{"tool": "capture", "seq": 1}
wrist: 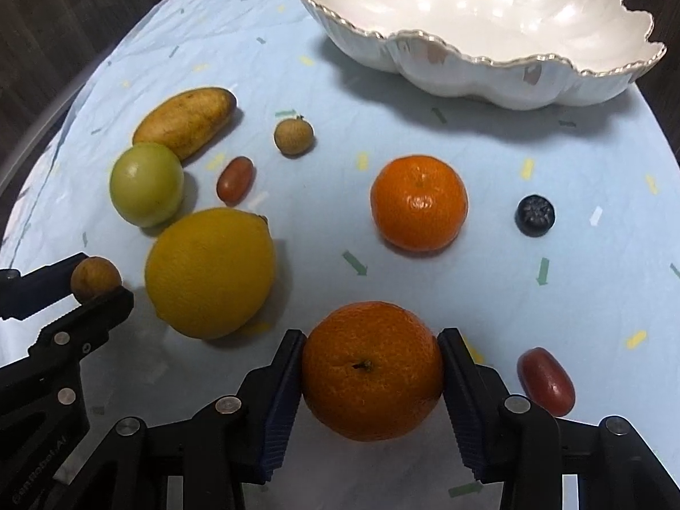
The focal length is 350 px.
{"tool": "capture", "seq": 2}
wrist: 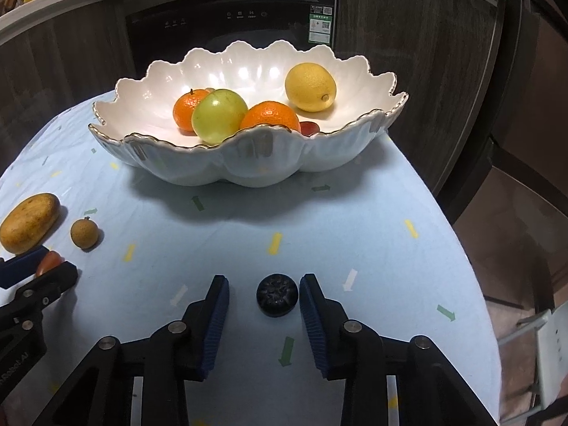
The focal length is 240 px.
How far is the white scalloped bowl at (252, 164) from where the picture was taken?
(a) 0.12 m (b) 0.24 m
(a)
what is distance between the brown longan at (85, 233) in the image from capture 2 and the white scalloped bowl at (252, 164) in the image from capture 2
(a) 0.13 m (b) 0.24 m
(a)
